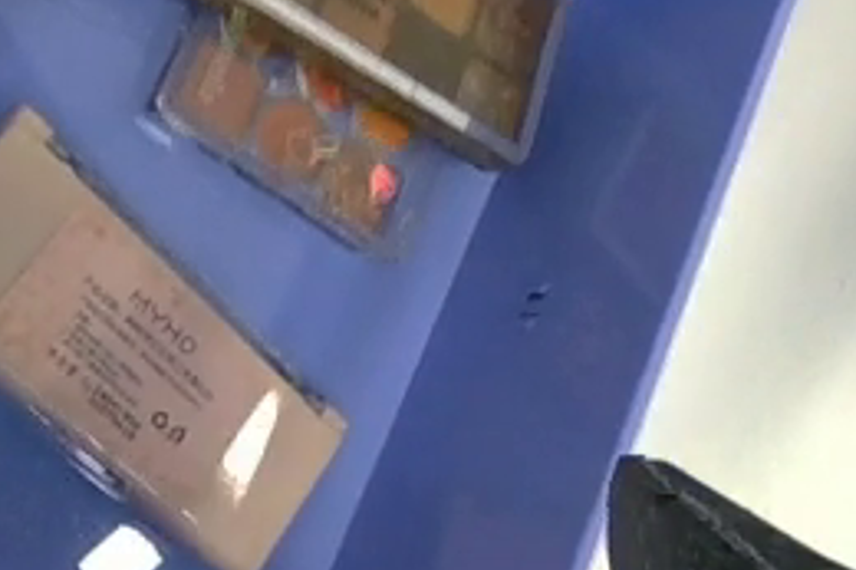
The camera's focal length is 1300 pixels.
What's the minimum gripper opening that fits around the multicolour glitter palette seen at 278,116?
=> approx. 1.2 inches
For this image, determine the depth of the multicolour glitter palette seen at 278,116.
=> approx. 11.3 inches
